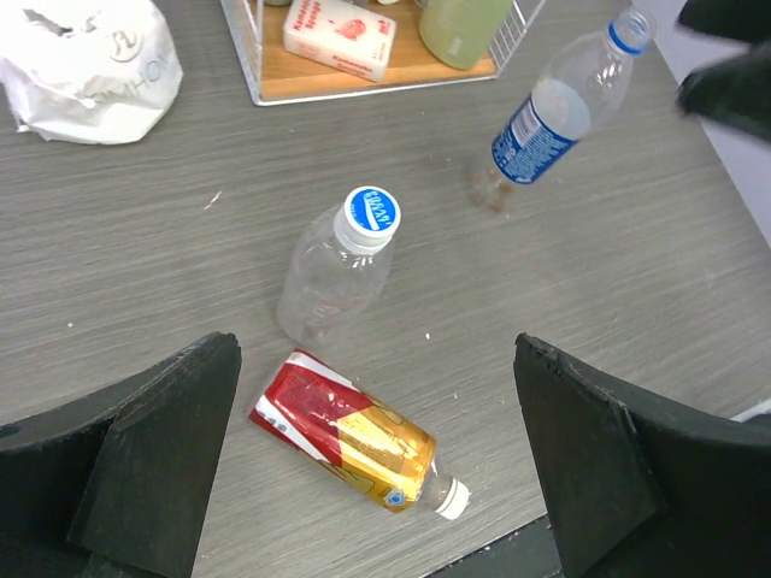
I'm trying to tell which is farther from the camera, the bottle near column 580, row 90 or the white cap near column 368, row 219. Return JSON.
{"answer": "bottle"}
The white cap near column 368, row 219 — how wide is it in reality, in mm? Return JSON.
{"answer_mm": 29}
